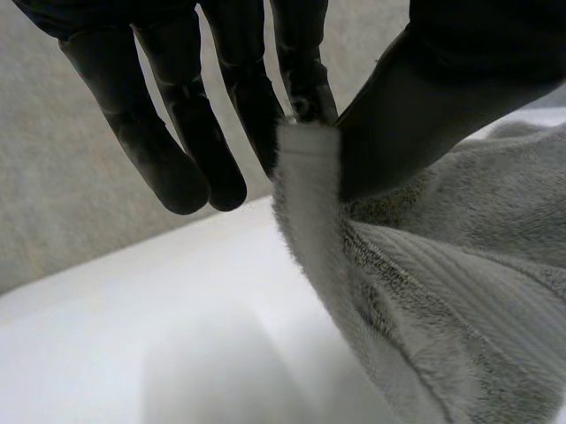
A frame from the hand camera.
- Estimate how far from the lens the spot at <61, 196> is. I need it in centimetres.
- 59.1 cm
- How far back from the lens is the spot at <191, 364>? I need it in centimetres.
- 28.6 cm
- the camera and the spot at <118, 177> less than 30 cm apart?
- no
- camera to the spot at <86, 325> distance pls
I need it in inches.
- 15.7 in
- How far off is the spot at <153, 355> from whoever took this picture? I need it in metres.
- 0.311 m
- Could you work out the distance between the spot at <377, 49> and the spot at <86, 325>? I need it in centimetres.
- 73.9 cm
